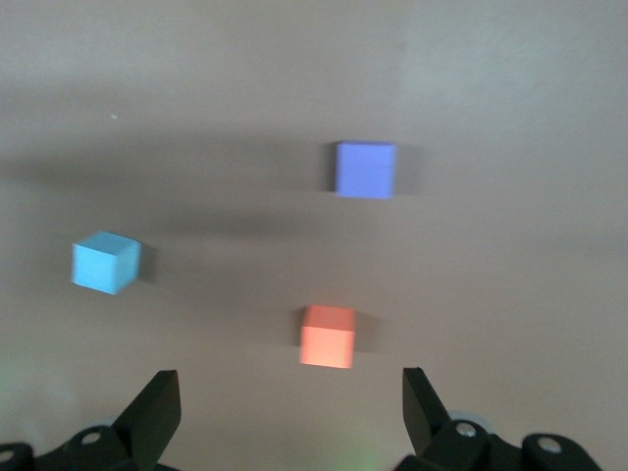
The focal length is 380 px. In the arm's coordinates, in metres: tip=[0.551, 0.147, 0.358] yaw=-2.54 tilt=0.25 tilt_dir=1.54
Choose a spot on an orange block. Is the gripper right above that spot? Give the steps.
Orange block: pixel (328, 336)
Where the gripper would land: (346, 196)
Error right in the image: about -0.020 m
Error up in the image: about -0.181 m
Image right, in the arm's axes = (cos(yaw), sin(yaw)) = (cos(-2.54), sin(-2.54)) = (-0.824, -0.566)
Image up, in the arm's axes = (-sin(yaw), cos(yaw)) = (0.566, -0.824)
Move = error right * image right + error up * image up = -0.020 * (-0.824, -0.566) + (-0.181) * (0.566, -0.824) = (-0.086, 0.160) m
Goal = tip + move = (0.551, 0.147) + (-0.086, 0.160) = (0.465, 0.307) m
Distance to move = sqrt((-0.086)^2 + 0.160^2) = 0.182 m
Lined up (within 0.02 m)? 0.182 >= 0.02, so no
